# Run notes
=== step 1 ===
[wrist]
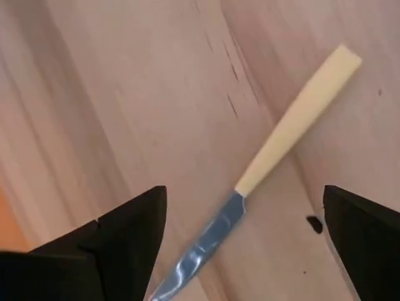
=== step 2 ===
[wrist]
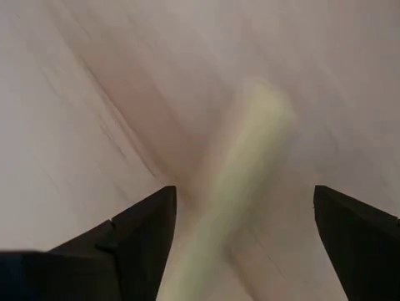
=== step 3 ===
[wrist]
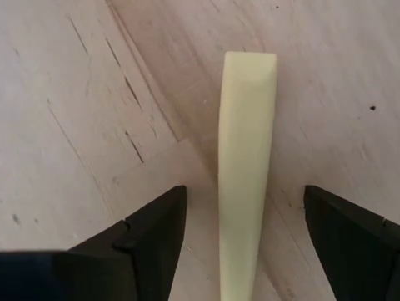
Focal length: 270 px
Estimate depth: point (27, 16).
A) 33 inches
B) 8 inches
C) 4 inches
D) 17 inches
C
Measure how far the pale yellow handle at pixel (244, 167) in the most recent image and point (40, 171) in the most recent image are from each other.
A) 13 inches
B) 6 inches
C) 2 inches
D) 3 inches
D
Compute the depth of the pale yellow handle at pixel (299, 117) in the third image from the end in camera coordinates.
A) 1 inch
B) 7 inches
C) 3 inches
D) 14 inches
B
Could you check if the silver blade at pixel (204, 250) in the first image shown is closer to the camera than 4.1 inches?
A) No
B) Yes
A
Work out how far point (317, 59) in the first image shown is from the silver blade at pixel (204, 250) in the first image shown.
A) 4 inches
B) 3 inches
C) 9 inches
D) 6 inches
D
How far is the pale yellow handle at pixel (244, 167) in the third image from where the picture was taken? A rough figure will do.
4 inches
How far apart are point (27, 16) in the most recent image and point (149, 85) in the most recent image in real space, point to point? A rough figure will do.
2 inches
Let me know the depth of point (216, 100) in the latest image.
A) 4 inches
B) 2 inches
A
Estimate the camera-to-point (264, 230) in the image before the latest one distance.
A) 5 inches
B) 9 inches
A
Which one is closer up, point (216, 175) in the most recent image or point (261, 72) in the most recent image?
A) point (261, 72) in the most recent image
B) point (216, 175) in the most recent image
A
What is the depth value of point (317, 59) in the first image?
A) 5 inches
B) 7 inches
B
